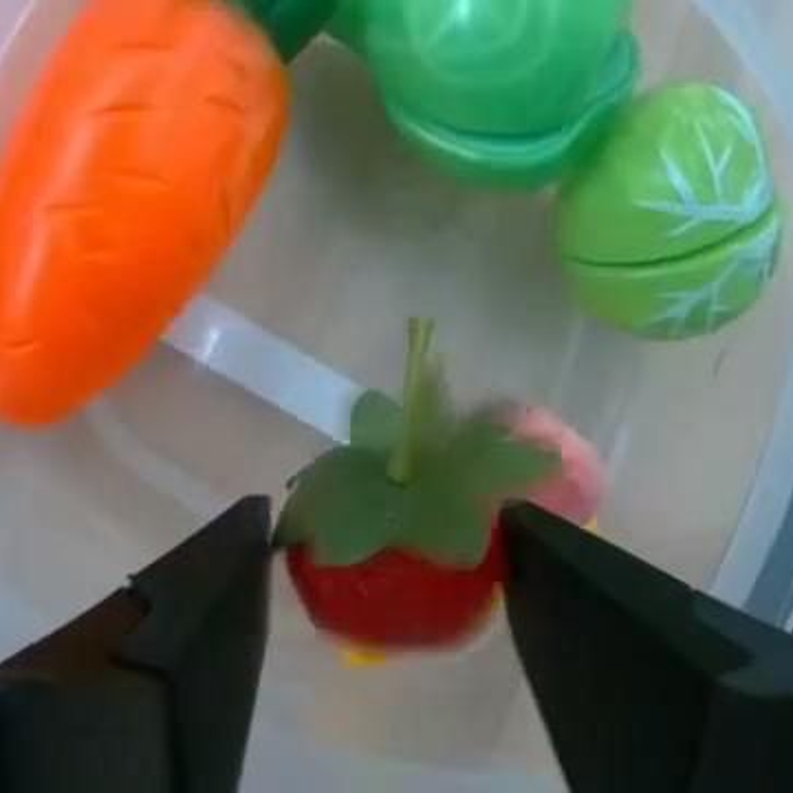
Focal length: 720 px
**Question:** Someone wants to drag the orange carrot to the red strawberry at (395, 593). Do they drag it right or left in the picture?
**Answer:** right

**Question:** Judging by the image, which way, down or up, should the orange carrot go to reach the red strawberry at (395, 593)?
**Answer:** down

